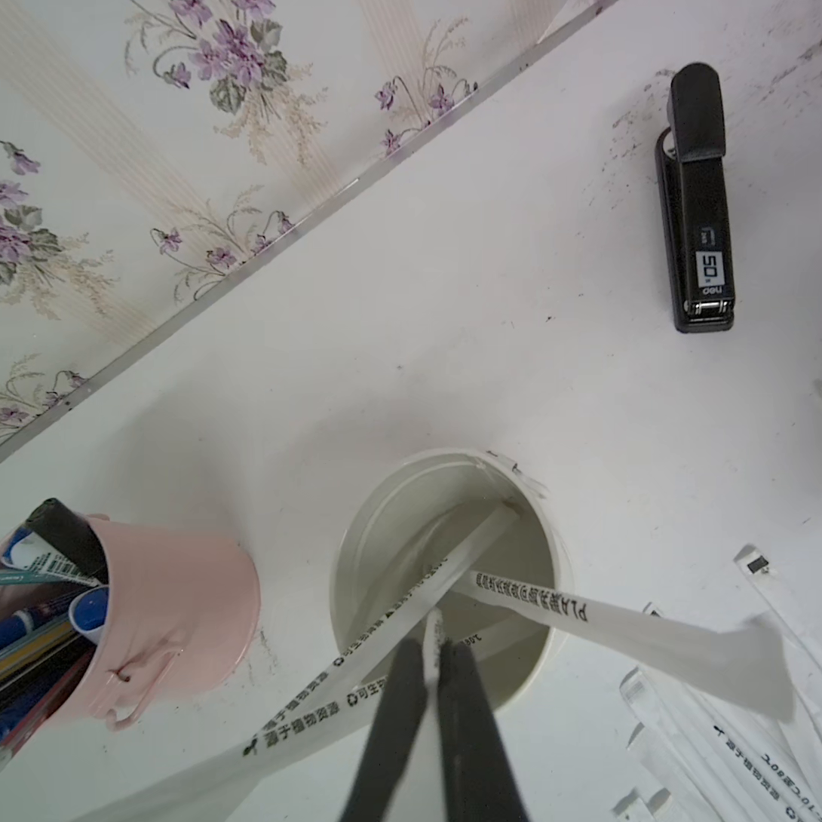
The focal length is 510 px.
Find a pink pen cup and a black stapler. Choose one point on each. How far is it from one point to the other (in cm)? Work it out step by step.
Pink pen cup: at (188, 608), depth ≈ 27.5 cm
Black stapler: at (697, 200), depth ≈ 29.7 cm
Offset across the image ≈ 35.7 cm
Depth offset = 29.7 − 27.5 = 2.2 cm
Total distance = √(offset across the image² + depth offset²) = √(35.7² + 2.2²) = 35.8 cm
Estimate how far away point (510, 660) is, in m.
0.190
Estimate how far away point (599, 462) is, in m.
0.305
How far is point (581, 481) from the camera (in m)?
0.304
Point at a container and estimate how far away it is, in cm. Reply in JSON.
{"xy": [360, 531], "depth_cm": 22.1}
